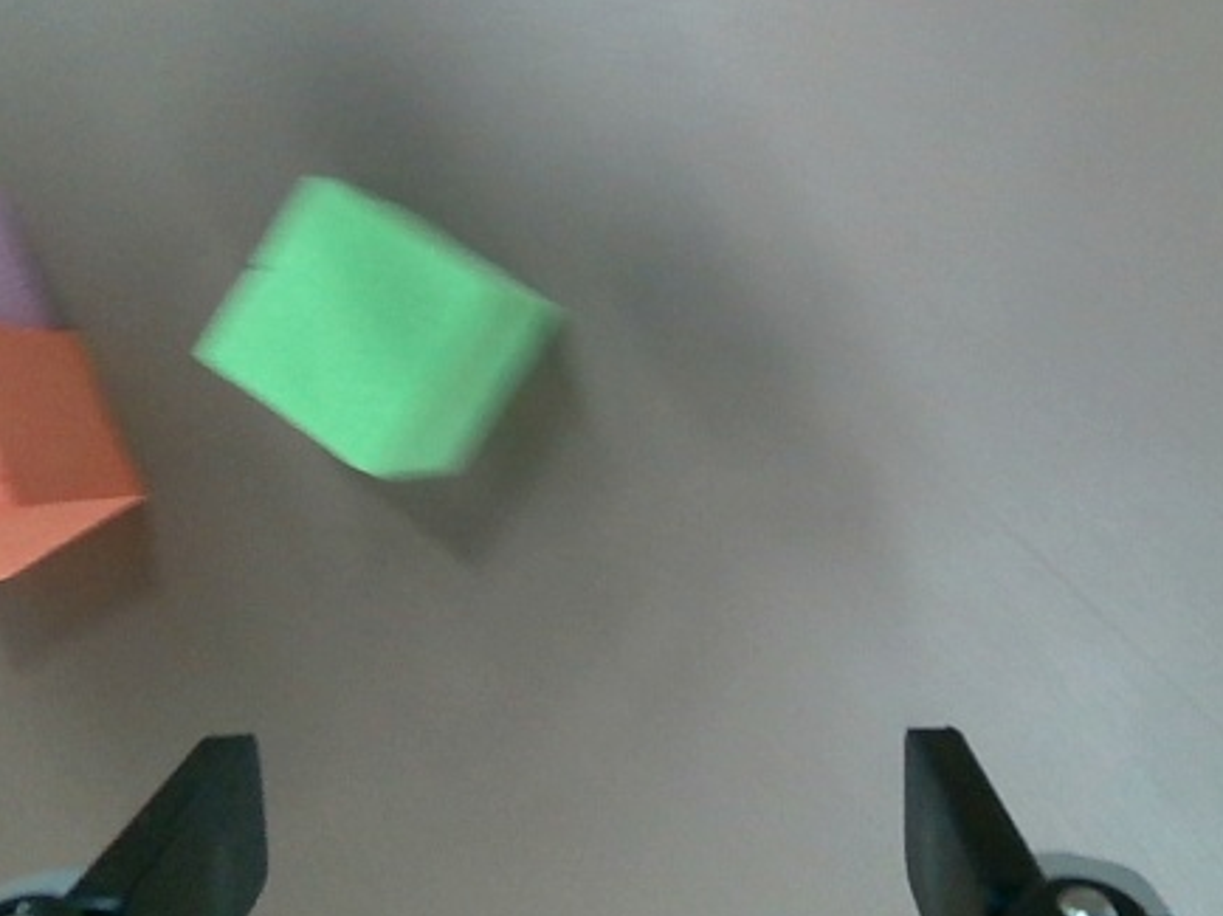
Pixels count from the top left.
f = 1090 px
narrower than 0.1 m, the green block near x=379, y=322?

Yes.

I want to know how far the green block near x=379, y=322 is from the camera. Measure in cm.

28.8 cm.

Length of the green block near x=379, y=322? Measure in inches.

3.5 in.

